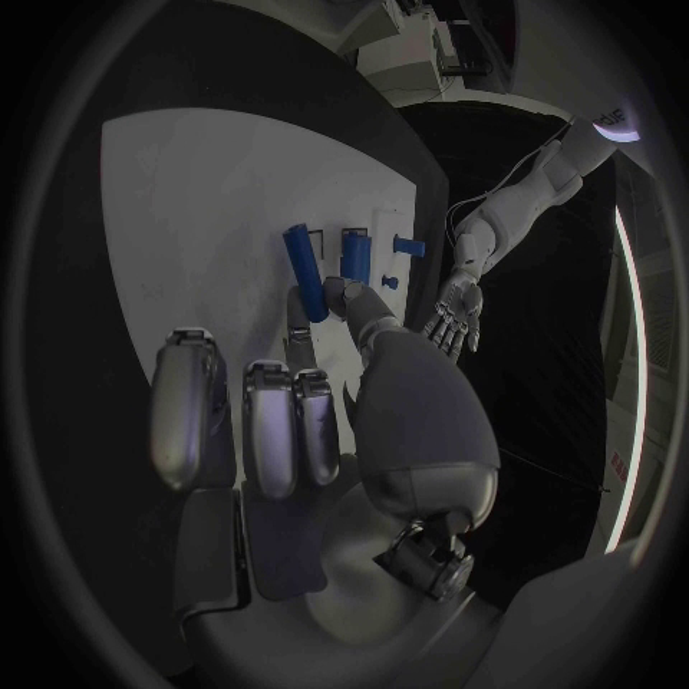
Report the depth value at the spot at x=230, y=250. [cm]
10.6 centimetres.
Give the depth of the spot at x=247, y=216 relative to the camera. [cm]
10.8 centimetres.
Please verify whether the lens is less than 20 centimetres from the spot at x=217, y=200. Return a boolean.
True
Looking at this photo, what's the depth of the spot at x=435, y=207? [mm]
427 millimetres.
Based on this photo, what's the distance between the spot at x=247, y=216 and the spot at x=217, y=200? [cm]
2.2 centimetres.
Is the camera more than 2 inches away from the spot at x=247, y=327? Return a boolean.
True
